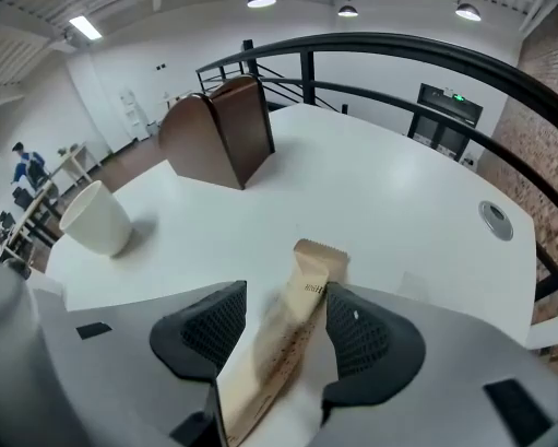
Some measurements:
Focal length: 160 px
the spot at (336, 166) camera range - 217 mm
farthest of the spot at (388, 125) and the spot at (353, 192) - The spot at (388, 125)
the spot at (147, 138) camera depth - 2984 mm
the spot at (357, 69) depth value - 3339 mm
camera depth of the spot at (371, 185) - 188 mm
